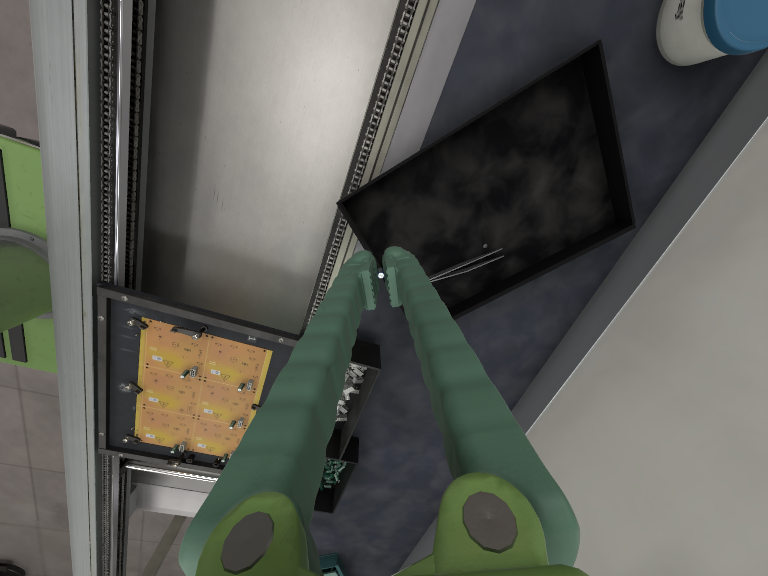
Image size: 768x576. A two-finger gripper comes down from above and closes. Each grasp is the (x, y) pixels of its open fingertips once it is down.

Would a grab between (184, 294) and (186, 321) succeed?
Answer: No

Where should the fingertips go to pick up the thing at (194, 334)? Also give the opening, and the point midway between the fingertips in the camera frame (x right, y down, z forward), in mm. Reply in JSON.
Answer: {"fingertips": [[167, 323], [216, 334]], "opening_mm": 61, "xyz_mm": [-250, 53, 354]}

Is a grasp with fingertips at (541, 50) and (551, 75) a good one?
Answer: No

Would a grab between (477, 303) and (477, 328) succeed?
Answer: No

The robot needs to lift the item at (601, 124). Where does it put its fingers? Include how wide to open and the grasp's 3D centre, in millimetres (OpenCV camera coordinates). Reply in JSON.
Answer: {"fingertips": [[552, 238], [584, 262]], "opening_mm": 56, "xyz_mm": [227, -46, 332]}

